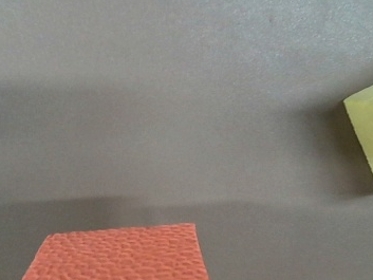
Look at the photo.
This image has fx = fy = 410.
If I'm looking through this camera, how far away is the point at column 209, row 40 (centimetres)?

21.1

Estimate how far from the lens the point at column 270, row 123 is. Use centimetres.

22.2

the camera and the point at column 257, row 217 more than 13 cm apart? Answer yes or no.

Yes

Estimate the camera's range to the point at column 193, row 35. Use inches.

8.3

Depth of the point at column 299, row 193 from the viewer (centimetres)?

23.2

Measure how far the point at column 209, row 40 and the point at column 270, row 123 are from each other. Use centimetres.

5.4

